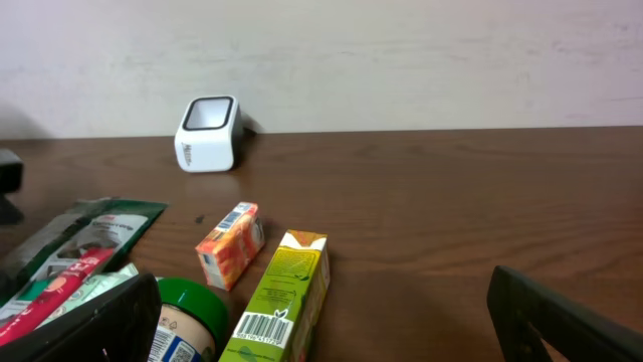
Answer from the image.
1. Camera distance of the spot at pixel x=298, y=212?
It's about 40.5 cm away.
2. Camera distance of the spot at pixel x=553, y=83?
It's about 52.8 cm away.
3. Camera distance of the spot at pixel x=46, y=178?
It's about 52.9 cm away.
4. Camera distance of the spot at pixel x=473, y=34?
It's about 50.1 cm away.
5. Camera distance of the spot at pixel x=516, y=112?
It's about 55.7 cm away.
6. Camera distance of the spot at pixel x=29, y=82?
It's about 62.4 cm away.
